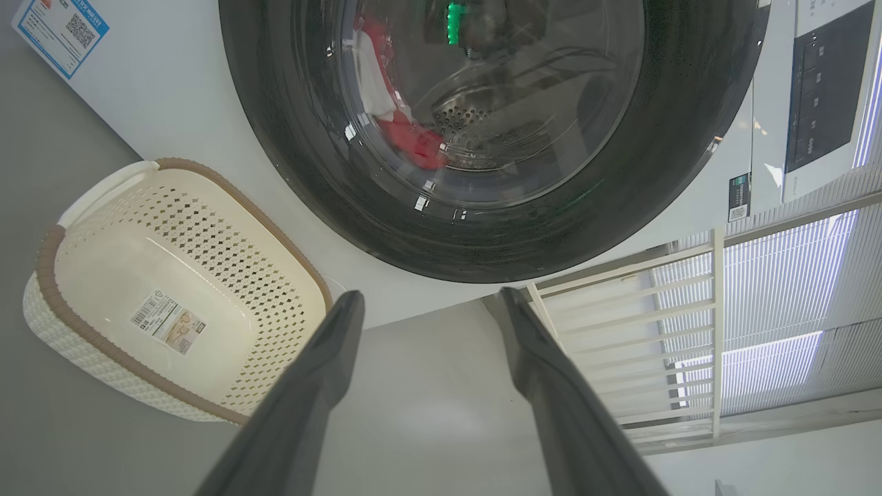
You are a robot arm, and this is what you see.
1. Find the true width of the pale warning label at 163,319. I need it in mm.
46mm
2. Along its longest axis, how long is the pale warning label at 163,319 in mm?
77mm
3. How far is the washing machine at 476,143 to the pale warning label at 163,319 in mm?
447mm
